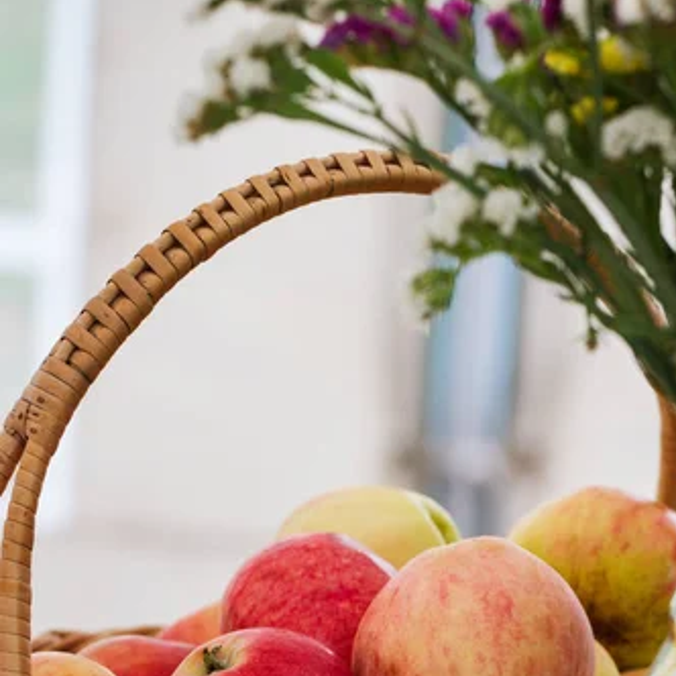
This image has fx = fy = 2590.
Operator: Which is closest to the camera between the green apple at (377,520) and the apple at (475,650)? Tell me briefly.
Robot: Closer: the apple
